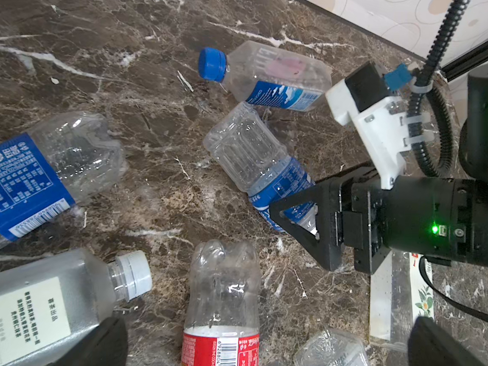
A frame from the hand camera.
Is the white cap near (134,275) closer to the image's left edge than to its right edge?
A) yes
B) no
A
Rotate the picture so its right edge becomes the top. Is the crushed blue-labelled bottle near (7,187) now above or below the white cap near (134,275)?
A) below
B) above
A
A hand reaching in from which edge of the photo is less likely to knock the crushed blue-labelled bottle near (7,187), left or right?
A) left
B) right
B
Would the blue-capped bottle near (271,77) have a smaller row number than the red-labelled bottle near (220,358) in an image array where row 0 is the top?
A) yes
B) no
A
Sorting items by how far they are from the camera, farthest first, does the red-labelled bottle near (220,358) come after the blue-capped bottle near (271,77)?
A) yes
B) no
A
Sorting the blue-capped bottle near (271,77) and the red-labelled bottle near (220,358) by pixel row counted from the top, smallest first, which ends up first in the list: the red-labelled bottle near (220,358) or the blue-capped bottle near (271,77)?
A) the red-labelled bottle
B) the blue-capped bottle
B
